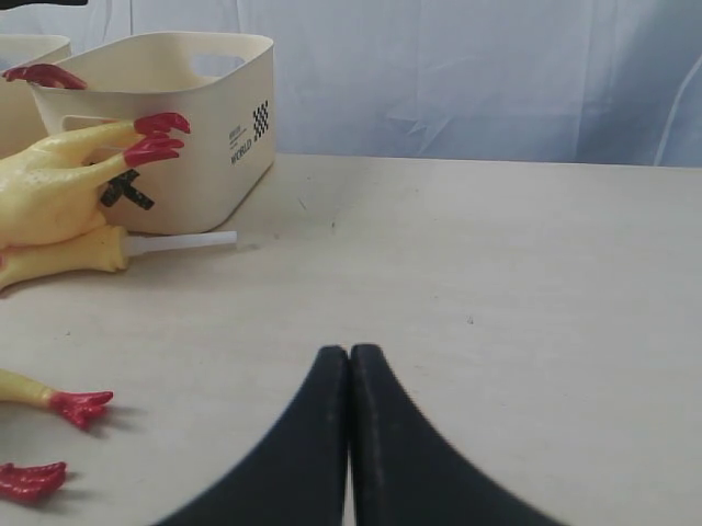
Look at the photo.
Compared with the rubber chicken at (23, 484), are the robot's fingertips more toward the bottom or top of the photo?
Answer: Top
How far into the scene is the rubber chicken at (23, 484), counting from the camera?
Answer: 29.0 centimeters
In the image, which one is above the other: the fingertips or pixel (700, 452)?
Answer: The fingertips
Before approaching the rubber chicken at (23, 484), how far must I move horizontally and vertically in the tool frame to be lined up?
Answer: Left 17.1 centimeters and down 15.2 centimeters
